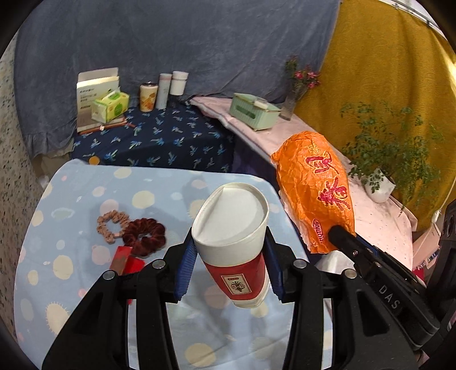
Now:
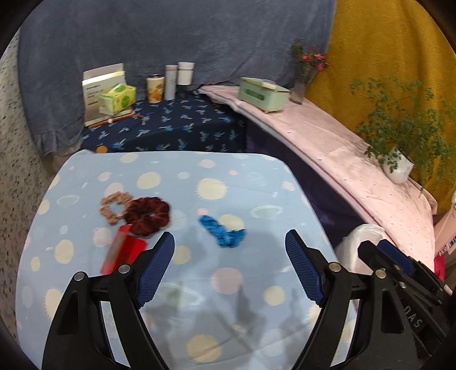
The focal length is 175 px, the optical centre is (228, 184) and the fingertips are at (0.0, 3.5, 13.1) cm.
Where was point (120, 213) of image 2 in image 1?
[118, 232]
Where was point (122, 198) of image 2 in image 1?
[119, 218]
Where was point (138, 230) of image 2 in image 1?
[136, 251]
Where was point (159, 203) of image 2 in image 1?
[155, 225]
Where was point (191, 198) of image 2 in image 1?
[184, 219]
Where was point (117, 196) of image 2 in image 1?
[113, 215]
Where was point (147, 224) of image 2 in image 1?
[145, 246]
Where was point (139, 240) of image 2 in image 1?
[138, 260]
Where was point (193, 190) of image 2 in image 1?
[186, 212]
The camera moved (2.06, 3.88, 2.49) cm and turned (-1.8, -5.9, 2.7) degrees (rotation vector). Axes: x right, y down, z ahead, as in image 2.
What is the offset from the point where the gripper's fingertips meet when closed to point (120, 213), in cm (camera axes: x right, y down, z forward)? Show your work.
Match in image 1: (118, 232)
Lens distortion: too large to triangulate
Depth ≈ 26.8 cm
Right of the camera ≈ -19.3 cm
Down from the camera ≈ 5.1 cm
From the fingertips = (right, down, depth) − fingertips = (-19.3, 5.1, 26.8) − (0.0, 3.5, 13.1) = (-19.3, 1.6, 13.7) cm
Is that point where the fingertips would close? no
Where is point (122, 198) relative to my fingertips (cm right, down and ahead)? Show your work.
Match in image 1: (119, 218)
Lens distortion: too large to triangulate
Depth ≈ 28.4 cm
Right of the camera ≈ -19.8 cm
Down from the camera ≈ 2.6 cm
From the fingertips = (right, down, depth) − fingertips = (-19.8, 2.6, 28.4) − (0.0, 3.5, 13.1) = (-19.8, -0.9, 15.3) cm
Is that point where the fingertips would close? no
